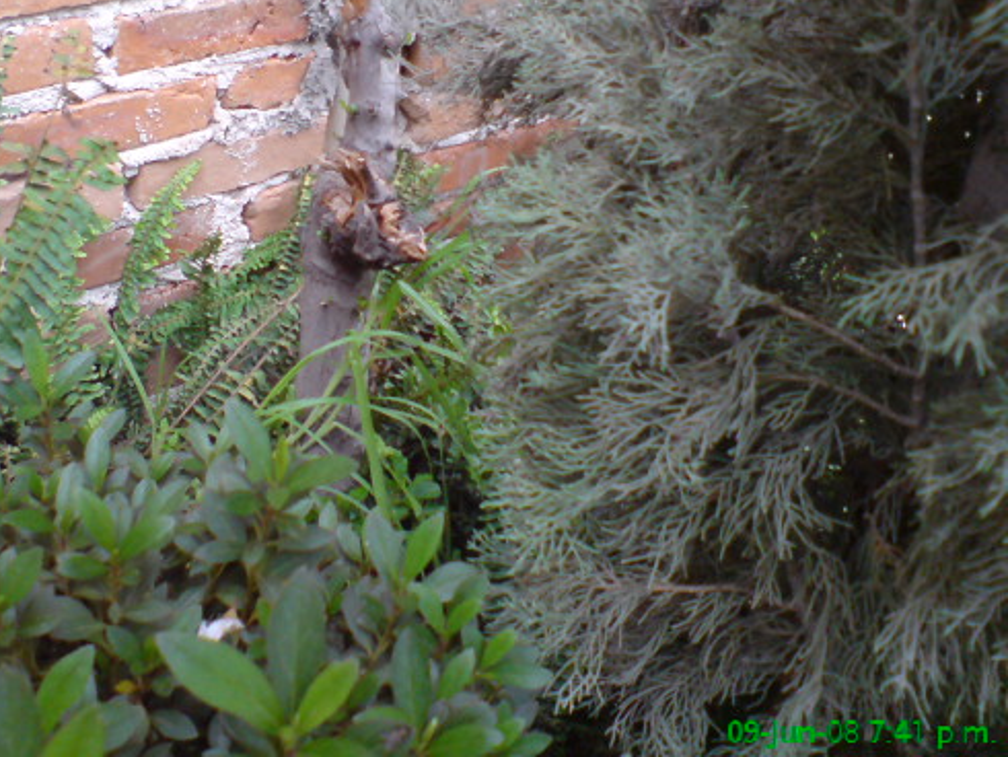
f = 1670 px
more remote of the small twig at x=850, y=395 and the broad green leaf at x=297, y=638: The small twig
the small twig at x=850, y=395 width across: 0.6 cm
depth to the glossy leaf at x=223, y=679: 71.0 cm
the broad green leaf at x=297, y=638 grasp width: 2.6 cm
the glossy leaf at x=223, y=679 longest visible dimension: 6.3 cm
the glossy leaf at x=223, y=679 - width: 2.5 cm
